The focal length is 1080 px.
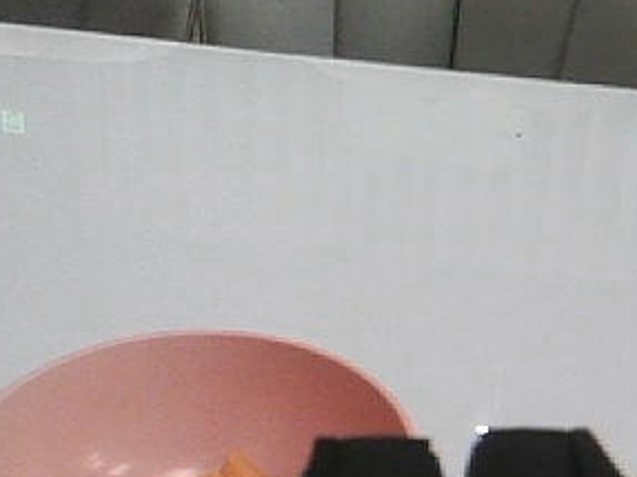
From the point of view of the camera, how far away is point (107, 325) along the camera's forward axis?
50.5cm

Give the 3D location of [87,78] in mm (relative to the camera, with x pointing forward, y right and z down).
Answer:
(804, -164, -115)

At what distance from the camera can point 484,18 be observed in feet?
3.674

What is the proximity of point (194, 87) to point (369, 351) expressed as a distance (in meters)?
0.366

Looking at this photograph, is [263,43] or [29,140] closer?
[29,140]

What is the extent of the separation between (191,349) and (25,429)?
6.0 centimetres

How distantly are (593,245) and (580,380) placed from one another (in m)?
0.139

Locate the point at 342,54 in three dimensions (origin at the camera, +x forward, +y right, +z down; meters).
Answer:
(1.137, 0.026, -0.193)

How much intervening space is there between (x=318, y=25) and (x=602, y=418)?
2.437 feet

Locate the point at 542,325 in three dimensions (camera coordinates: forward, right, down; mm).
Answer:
(514, 107, 42)

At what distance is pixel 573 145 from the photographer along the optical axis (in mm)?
726

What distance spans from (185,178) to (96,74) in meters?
0.201

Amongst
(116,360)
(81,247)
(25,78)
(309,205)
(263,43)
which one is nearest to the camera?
(116,360)

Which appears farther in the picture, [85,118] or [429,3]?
[429,3]

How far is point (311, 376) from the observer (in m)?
0.389

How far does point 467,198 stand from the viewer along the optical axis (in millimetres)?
641

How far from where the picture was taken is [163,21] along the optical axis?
3.539 feet

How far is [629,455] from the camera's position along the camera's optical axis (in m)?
0.426

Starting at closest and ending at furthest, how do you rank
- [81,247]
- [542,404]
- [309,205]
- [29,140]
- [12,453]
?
[12,453] → [542,404] → [81,247] → [309,205] → [29,140]

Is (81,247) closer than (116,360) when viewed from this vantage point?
No

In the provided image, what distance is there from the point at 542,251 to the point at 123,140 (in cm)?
27.9

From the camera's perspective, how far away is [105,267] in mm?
552

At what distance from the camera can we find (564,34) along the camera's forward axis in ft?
3.534
